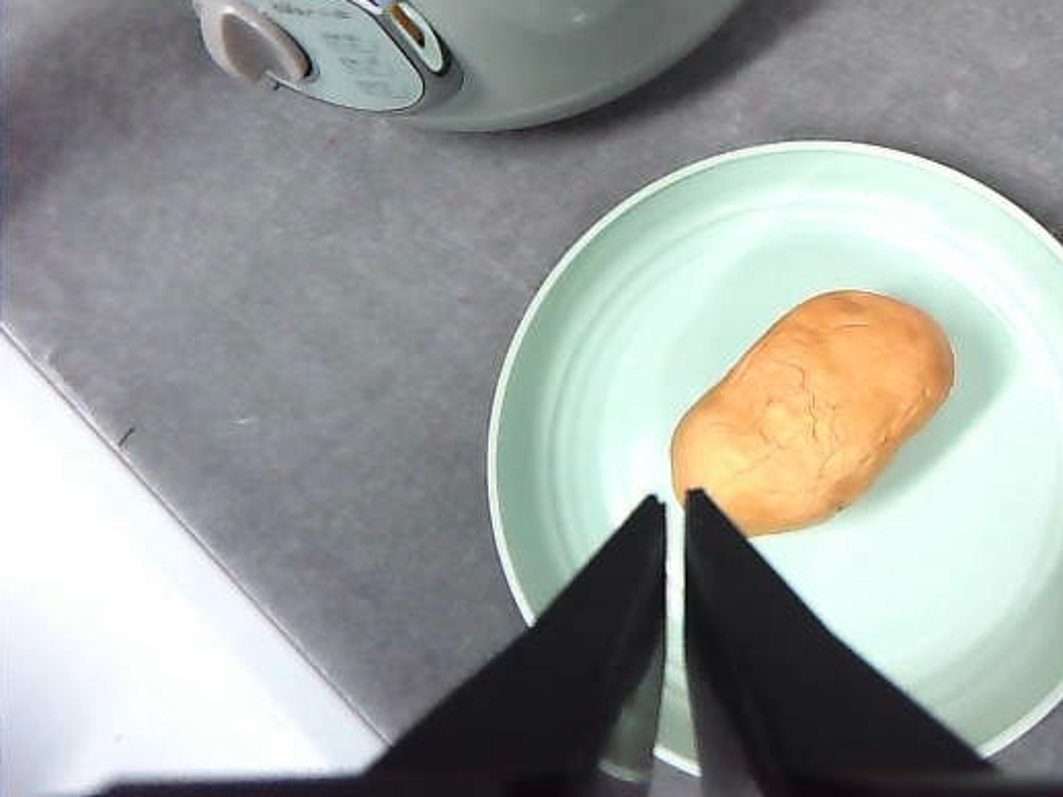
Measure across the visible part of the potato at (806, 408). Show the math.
Physical size ~ 4.9 cm
Opposite edges: (748, 352), (875, 475)
Size in pixels = sqrt((875 - 748)**2 + (475 - 352)**2) = 177 px
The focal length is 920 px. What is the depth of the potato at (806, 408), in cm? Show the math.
Distance from the camera = focal length * physical size / size in pixels = 920 * 4.9 / 177 = 25.5 cm
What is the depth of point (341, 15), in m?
0.275
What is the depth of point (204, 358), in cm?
36.8
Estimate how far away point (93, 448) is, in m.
0.365
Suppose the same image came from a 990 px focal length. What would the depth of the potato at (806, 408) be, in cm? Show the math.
Distance from the camera = focal length * physical size / size in pixels = 990 * 4.9 / 177 = 27.4 cm
